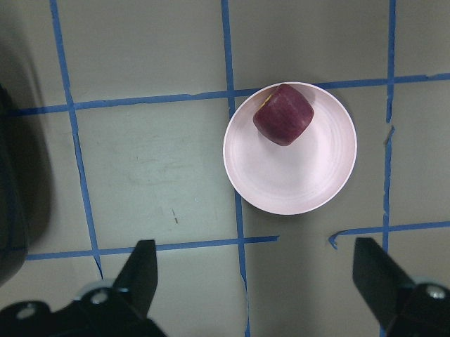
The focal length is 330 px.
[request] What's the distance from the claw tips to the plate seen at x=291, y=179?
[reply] 0.359m
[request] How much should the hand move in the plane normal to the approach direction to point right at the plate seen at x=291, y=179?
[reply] right: 0.074m; down: 0.052m
